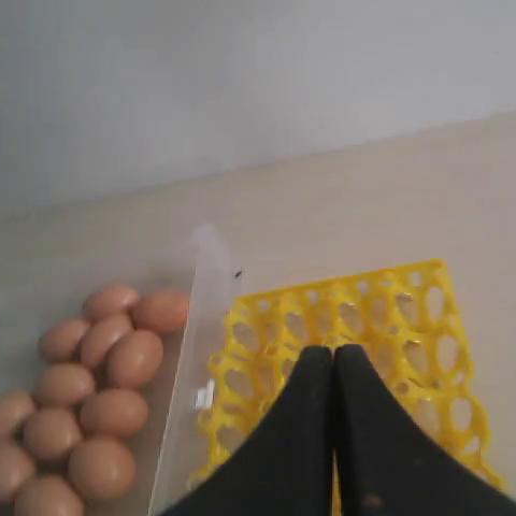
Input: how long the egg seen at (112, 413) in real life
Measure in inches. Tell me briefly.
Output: I'd put the egg seen at (112, 413) at 1.9 inches.
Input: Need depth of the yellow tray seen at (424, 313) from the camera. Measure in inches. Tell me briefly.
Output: 16.5 inches or so.
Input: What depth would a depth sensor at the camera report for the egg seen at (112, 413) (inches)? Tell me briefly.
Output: 16.4 inches, roughly.
